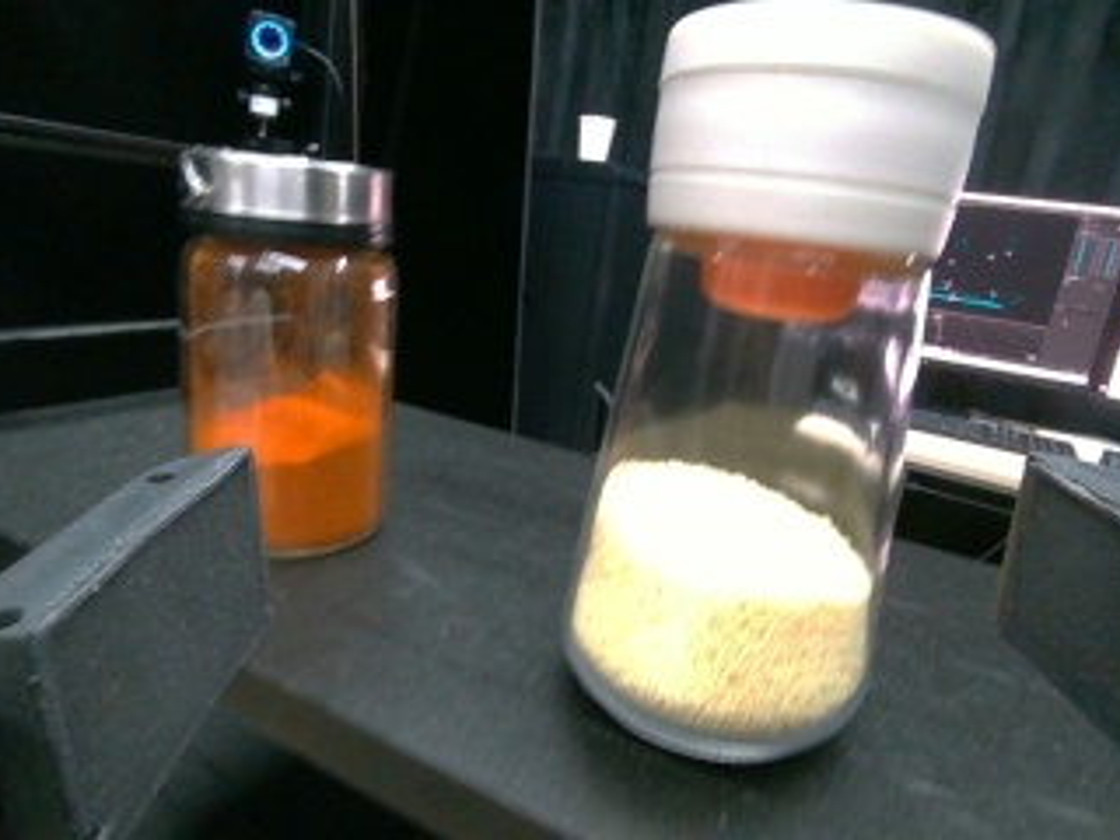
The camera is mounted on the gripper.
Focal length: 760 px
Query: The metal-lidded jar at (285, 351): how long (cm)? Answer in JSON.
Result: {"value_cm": 10.2}
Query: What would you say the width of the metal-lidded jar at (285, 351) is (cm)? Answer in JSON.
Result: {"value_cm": 5.2}
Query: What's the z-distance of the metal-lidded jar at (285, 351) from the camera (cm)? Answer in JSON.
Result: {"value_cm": 18.9}
